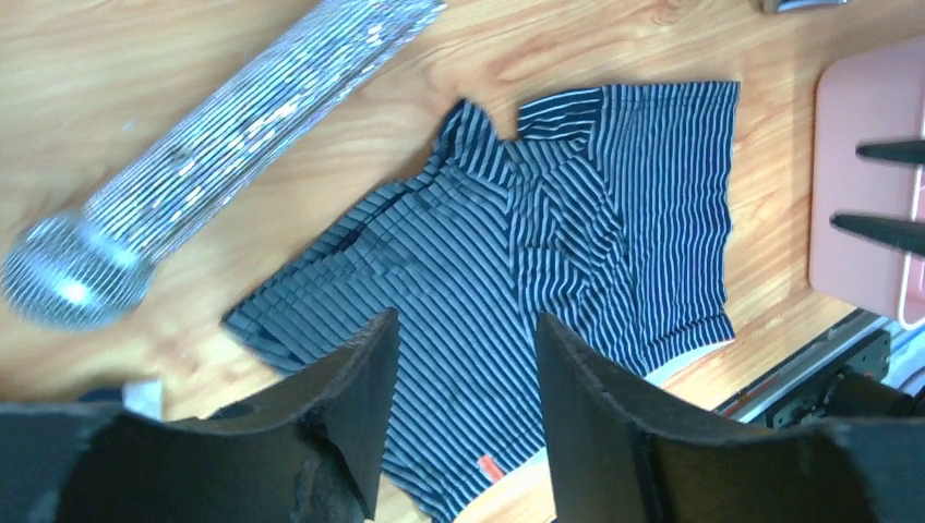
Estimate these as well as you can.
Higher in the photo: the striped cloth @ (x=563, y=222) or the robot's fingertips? the striped cloth @ (x=563, y=222)
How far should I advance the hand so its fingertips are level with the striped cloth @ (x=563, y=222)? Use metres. 0.149 m
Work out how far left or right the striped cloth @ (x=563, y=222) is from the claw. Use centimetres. 6.5 cm right
